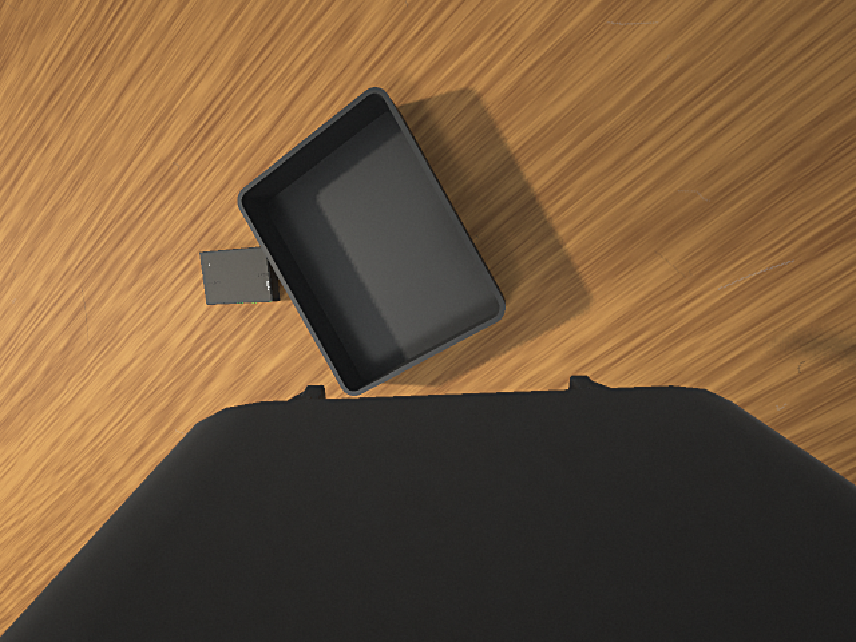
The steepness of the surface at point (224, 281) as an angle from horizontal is 0 deg.
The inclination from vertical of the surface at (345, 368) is 1 deg.
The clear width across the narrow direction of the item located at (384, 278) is 102 millimeters.
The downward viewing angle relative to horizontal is 75 deg.
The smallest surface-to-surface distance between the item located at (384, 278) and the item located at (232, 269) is 7 millimeters.
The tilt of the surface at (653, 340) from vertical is 90 deg.
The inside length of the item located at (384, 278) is 134 millimeters.
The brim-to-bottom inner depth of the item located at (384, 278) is 23 millimeters.
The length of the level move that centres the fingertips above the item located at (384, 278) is 80 millimeters.
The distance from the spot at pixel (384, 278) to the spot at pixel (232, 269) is 105 millimeters.
